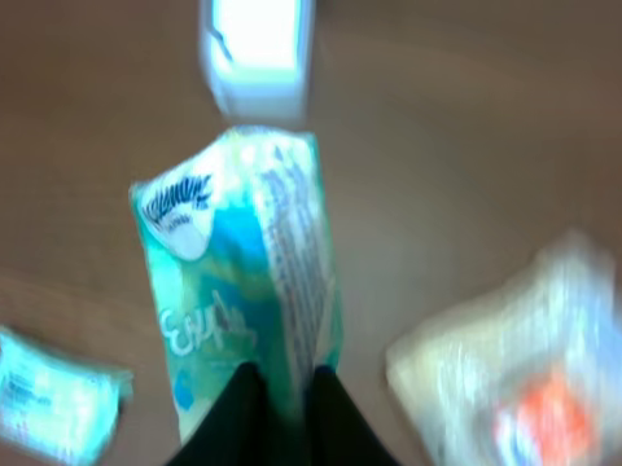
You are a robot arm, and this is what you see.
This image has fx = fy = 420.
Q: From where this photo was taken, how far away is point (25,180) (inches)?
A: 16.4 inches
Q: From where this photo was taken, how far away is point (531,277) (inches)?
A: 15.9 inches
Q: From where this photo was taken, how far away is point (411,256) (inches)?
A: 16.0 inches
Q: From where this photo was taken, how far away is point (390,80) (inches)?
A: 17.9 inches
Q: From where this photo was taken, how far away is point (389,211) (inches)?
A: 16.4 inches
Q: From where this photo was taken, how far away is point (434,417) (inches)?
A: 14.6 inches
Q: Estimate the distance between the camera and point (118,48). [inches]
A: 18.0 inches
Q: What's the length of the vector from point (531,277) to point (118,48) (inches)?
A: 19.5 inches
